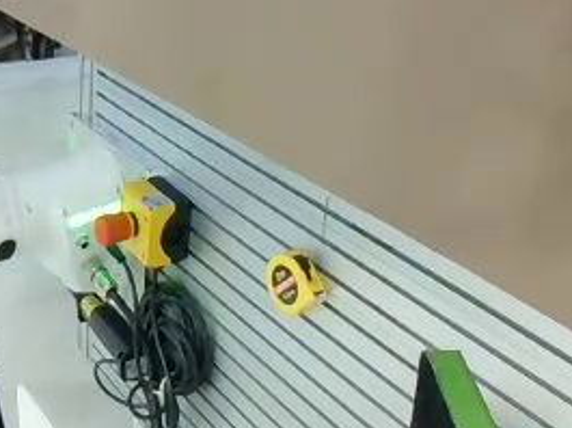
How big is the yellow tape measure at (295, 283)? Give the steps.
True size ≈ 5.7 cm
Endpoints: (281, 255), (308, 309)
Apparent size = √((308 - 281)² + (309 - 255)²) = 60 px
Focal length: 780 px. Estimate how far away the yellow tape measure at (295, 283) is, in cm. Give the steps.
Distance from the camera = focal length · true size / apparent size = 780 · 5.7 / 60 = 74.1 cm
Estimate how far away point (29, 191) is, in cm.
96.1
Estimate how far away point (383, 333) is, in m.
0.663
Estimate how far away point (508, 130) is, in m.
0.366
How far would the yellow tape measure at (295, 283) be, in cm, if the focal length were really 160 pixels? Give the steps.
Distance from the camera = focal length · true size / apparent size = 160 · 5.7 / 60 = 15.2 cm
